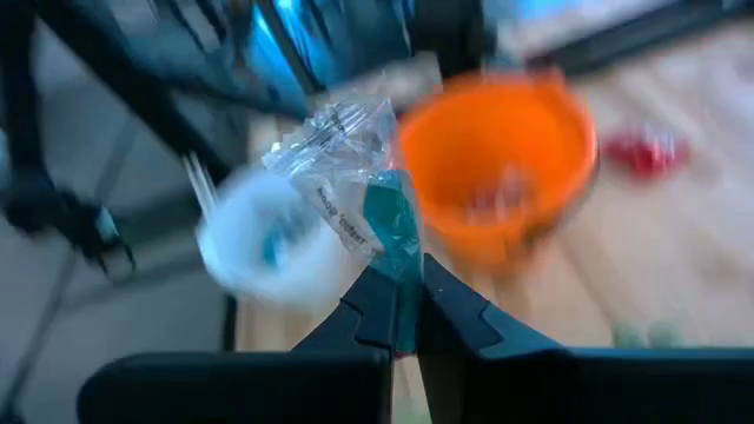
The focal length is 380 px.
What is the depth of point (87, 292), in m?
1.84
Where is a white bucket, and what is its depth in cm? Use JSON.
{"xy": [297, 282], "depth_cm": 35.9}
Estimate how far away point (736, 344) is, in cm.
28.9
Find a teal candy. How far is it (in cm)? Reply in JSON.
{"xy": [389, 207], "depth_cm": 9.5}
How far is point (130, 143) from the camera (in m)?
2.53
